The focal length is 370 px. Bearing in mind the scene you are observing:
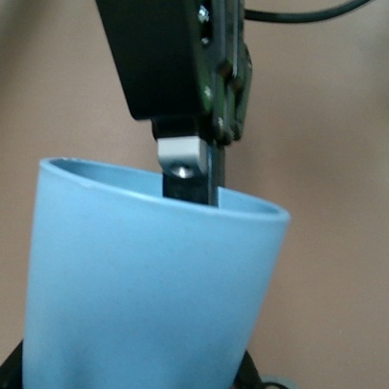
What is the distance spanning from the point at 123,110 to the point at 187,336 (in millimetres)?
576

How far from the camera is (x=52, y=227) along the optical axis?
87 mm

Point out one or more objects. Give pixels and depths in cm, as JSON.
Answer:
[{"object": "cup", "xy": [145, 307], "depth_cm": 8.7}]

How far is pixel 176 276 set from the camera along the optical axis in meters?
0.09

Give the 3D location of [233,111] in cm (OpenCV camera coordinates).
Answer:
(1.6, -3.6, 16.4)

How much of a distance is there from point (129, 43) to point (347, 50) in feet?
2.67

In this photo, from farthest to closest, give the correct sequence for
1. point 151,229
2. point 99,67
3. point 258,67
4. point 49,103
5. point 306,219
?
point 258,67 > point 99,67 > point 49,103 > point 306,219 > point 151,229

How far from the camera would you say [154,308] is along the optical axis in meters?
0.09

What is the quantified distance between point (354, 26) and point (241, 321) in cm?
95.7

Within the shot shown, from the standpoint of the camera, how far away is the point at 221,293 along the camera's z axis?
93mm

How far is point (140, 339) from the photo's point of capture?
0.293ft

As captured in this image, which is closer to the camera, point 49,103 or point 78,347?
point 78,347

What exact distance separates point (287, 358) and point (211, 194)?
342 mm

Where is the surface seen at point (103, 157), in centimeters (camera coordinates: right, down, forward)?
(-13.8, -5.6, 55.7)

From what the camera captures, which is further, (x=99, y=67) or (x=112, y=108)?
(x=99, y=67)

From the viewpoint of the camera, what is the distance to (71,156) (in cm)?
54.9

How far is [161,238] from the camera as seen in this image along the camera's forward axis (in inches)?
3.23

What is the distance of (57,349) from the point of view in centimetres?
9.3
